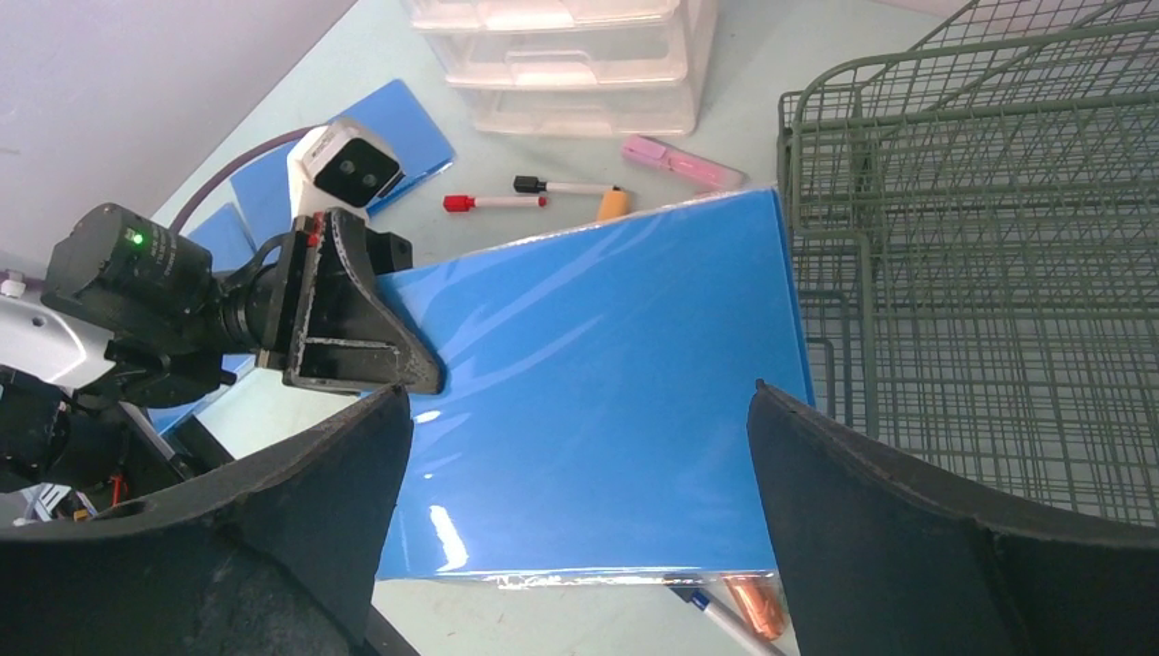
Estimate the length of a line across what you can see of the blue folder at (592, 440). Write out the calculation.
Physical size ~ 15.7 cm
Edges: (583, 228), (599, 576)
Apparent size = sqrt((599 - 583)**2 + (576 - 228)**2) = 348 px
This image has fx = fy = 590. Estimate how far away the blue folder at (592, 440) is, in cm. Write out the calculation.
Distance = focal length * physical size / apparent size = 590 * 15.7 / 348 = 26.6 cm
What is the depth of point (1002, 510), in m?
0.073
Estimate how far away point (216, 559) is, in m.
0.069
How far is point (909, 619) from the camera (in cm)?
7.6
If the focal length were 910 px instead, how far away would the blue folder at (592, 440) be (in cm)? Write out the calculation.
Distance = focal length * physical size / apparent size = 910 * 15.7 / 348 = 41.1 cm
